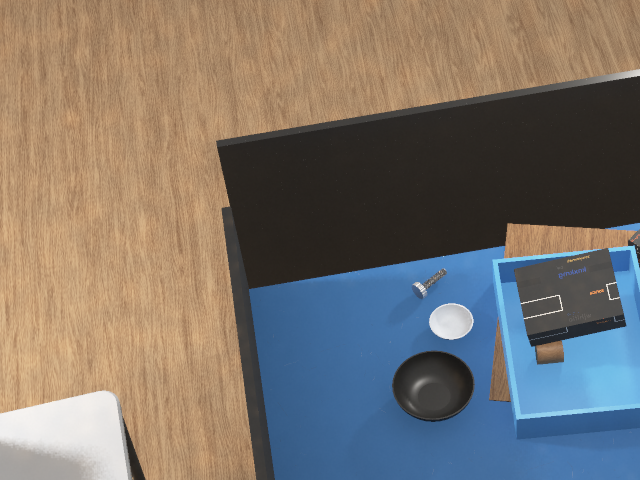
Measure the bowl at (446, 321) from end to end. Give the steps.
Actual size ≈ 9.1 cm
Edges: (429, 321), (472, 321)
Size in the image = 472 - 429 = 43 px
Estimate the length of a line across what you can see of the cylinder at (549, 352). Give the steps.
Actual size ≈ 5.5 cm
Edges: (536, 354), (563, 351)
Size in the image = √((563 - 536)² + (354 - 351)²) = 27 px
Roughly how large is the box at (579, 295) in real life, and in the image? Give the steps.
Actual size ≈ 19.4 cm
Edges: (522, 308), (616, 287)
Size in the image = √((616 - 522)² + (308 - 287)²) = 96 px
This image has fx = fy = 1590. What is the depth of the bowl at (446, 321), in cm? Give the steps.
Depth = focal length × actual size / size in the image = 1590 × 9.1 / 43 = 336.5 cm
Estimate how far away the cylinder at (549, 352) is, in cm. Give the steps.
Depth = focal length × actual size / size in the image = 1590 × 5.5 / 27 = 323.9 cm
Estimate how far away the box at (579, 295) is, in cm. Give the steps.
Depth = focal length × actual size / size in the image = 1590 × 19.4 / 96 = 321.3 cm
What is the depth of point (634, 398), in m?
3.21
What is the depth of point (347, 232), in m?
3.85
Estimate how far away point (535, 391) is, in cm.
324.2
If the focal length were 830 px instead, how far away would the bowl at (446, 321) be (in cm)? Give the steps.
Depth = focal length × actual size / size in the image = 830 × 9.1 / 43 = 175.7 cm
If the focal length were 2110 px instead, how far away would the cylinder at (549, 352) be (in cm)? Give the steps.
Depth = focal length × actual size / size in the image = 2110 × 5.5 / 27 = 429.8 cm
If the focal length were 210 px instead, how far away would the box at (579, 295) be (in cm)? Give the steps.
Depth = focal length × actual size / size in the image = 210 × 19.4 / 96 = 42.4 cm
